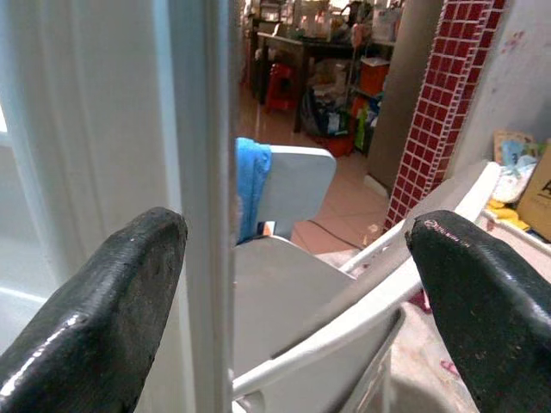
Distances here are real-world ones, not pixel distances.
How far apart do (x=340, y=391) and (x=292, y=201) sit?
1.349 ft

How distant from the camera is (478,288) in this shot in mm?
70

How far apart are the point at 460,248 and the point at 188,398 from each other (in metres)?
0.351

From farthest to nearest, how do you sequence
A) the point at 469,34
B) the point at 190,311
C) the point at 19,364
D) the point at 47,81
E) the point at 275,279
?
1. the point at 469,34
2. the point at 275,279
3. the point at 190,311
4. the point at 47,81
5. the point at 19,364

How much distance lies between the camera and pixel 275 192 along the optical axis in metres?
0.781

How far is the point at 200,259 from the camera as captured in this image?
270mm

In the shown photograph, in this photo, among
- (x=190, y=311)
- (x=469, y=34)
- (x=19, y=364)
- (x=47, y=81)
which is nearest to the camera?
(x=19, y=364)

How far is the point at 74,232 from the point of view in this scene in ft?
0.596

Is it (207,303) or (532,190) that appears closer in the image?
(207,303)

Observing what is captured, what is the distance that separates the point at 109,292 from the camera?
0.061m

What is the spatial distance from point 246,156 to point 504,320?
66.9 cm

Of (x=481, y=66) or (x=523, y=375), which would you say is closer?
(x=523, y=375)

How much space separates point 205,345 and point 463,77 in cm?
111.1

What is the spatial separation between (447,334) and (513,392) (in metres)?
0.021

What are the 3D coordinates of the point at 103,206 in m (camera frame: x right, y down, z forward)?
(-0.094, 0.002, 0.192)

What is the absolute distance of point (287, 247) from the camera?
2.702 feet

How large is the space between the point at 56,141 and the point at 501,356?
0.178 metres

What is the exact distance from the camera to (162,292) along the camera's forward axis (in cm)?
8.2

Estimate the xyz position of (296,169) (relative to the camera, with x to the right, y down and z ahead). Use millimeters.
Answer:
(51, -75, 765)

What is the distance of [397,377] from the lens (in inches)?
38.90

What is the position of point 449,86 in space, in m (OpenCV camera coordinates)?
(0.566, -0.377, 1.103)

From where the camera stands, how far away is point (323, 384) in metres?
0.524

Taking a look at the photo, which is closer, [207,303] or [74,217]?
[74,217]
